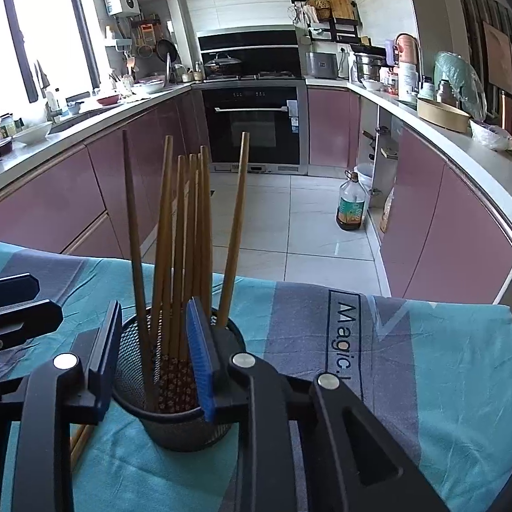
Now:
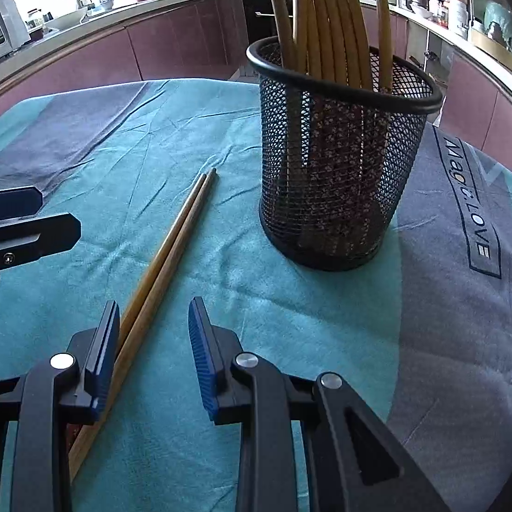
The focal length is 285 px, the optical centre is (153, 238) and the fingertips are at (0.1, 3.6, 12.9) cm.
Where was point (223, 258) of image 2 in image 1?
[114, 439]
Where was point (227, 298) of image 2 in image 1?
[113, 464]
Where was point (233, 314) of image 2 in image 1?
[116, 473]
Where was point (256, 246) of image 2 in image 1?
[134, 433]
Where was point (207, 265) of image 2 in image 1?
[104, 443]
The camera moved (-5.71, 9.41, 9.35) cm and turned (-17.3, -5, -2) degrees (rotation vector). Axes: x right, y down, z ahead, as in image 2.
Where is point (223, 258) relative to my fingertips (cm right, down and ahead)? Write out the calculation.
In image 1: (114, 439)
Lens distortion: too large to triangulate
Depth by eye ≈ 15.0 cm
Right of the camera = (x - centre x) × depth / focal length = (223 - 153) × 15.0 / 285 = 3.7 cm
Down from the camera = (y - centre y) × depth / focal length = (258 - 238) × 15.0 / 285 = 1.1 cm
Offset = (right, down, depth) - fingertips = (3.7, 1.1, 15.0) - (0.1, 3.6, 12.9) = (3.6, -2.5, 2.1) cm
Between the fingers? no
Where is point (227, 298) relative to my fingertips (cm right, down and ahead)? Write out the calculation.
In image 1: (113, 464)
Lens distortion: too large to triangulate
Depth by eye ≈ 13.5 cm
Right of the camera ≈ 3.6 cm
Down from the camera ≈ 3.0 cm
Offset = (right, down, depth) - fingertips = (3.6, 3.0, 13.5) - (0.1, 3.6, 12.9) = (3.5, -0.6, 0.6) cm
Between the fingers? maybe
